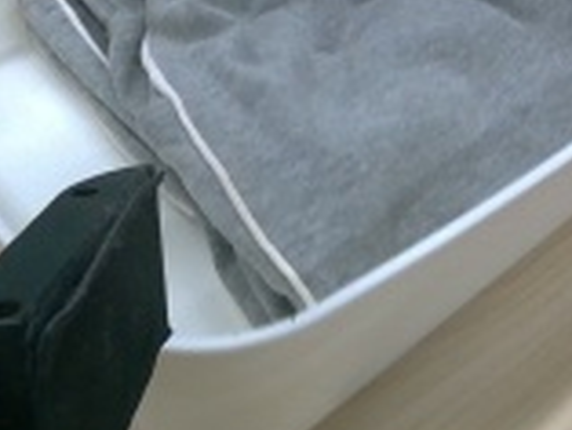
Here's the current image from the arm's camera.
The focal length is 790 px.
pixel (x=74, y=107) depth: 281 mm
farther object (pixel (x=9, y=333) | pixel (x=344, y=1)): pixel (x=344, y=1)
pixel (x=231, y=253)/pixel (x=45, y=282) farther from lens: pixel (x=231, y=253)
